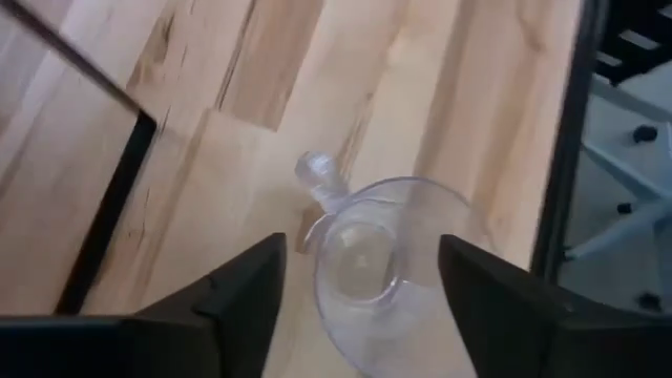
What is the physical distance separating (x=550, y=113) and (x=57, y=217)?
0.311m

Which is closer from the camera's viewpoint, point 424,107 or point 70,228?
point 70,228

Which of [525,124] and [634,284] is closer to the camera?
[525,124]

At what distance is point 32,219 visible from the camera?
17.2 cm

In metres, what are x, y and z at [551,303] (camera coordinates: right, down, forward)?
(0.040, 0.021, 0.062)

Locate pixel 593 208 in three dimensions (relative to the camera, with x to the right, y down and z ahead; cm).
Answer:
(86.4, 5.6, 113.8)

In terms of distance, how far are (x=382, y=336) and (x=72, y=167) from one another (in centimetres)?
19.4

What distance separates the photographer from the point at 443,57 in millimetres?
229

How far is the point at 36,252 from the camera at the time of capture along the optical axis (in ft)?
0.559

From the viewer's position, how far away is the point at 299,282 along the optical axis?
19.2 cm

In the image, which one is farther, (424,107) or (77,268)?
(424,107)

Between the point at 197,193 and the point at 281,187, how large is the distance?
4.6 centimetres

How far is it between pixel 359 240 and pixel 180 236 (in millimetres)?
100

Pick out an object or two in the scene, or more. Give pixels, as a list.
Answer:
- clear glass [368,267]

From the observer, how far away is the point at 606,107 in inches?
48.06

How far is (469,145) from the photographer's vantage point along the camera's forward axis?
0.224m

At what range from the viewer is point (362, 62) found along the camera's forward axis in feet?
0.715

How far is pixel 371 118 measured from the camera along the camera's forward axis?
0.702 feet
